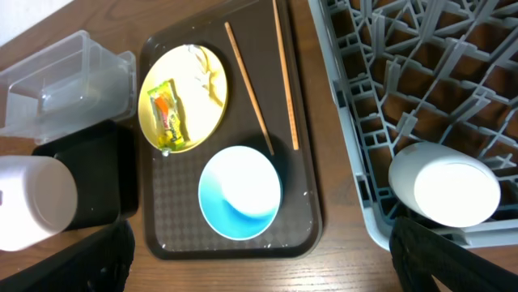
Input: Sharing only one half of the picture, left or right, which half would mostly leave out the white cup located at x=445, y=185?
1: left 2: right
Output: 1
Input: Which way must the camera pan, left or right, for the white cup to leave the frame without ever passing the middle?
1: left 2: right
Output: 1
